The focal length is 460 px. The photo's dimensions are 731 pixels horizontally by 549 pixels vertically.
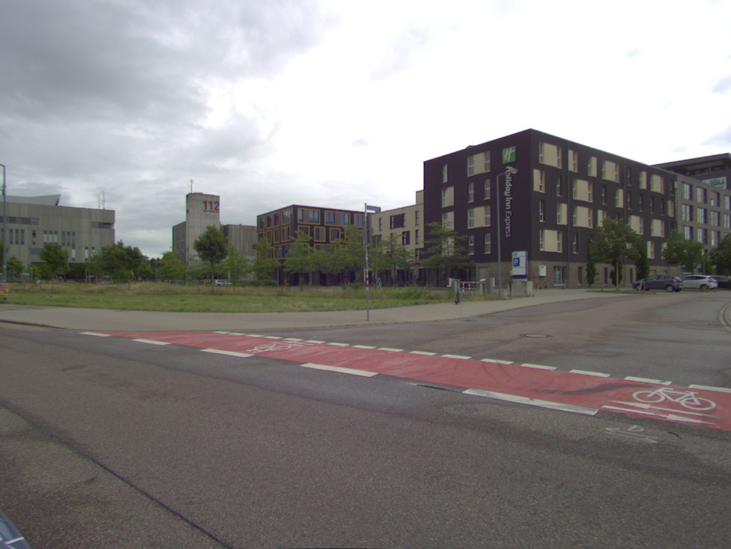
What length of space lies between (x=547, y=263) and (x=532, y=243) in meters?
3.31

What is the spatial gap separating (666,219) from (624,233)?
3861 centimetres

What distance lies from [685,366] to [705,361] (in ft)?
3.42

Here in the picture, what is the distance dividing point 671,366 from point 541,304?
17.4 meters

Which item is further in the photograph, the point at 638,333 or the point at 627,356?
the point at 638,333

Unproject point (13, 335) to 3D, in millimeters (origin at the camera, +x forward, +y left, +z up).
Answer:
(12381, 10001, -1682)

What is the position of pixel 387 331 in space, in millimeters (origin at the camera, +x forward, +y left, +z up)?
(11966, -551, -1452)

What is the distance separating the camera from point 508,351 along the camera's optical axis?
8.45m

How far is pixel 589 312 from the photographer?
59.1 feet

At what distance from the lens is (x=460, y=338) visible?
34.2 feet

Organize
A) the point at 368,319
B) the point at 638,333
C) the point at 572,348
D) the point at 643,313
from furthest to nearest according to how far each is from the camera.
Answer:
the point at 643,313 > the point at 368,319 > the point at 638,333 > the point at 572,348

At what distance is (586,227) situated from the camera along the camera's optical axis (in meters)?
54.3

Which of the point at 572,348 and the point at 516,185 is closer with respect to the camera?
the point at 572,348

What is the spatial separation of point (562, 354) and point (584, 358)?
0.33 meters

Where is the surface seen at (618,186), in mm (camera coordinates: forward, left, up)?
(59036, -31649, 10654)

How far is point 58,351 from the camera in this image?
9357 millimetres

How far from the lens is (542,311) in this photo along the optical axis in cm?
1956

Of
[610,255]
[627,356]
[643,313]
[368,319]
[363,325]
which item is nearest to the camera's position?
[627,356]

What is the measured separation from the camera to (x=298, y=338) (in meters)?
10.8

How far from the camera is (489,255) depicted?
51.8 m

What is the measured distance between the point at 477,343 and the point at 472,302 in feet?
53.3

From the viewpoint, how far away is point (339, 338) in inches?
419

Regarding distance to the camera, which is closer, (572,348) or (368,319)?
(572,348)
